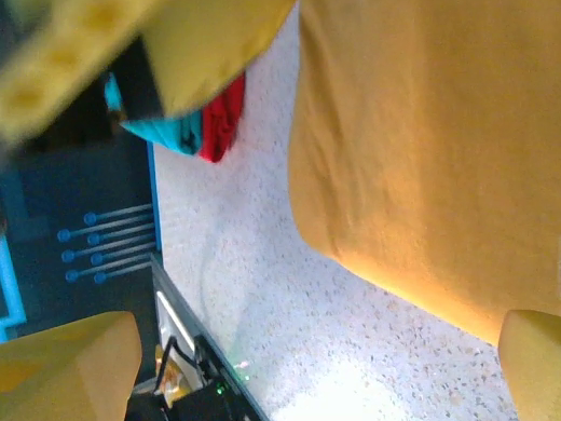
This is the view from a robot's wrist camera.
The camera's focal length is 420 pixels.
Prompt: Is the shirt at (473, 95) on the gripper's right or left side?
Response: For the shirt at (473, 95), it's right.

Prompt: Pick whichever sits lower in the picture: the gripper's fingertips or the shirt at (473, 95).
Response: The gripper's fingertips are lower in the picture.

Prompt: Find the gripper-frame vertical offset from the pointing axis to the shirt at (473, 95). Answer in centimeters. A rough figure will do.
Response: Go 3 centimeters up.

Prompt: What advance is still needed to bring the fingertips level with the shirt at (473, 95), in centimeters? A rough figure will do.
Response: Approx. 10 centimeters.

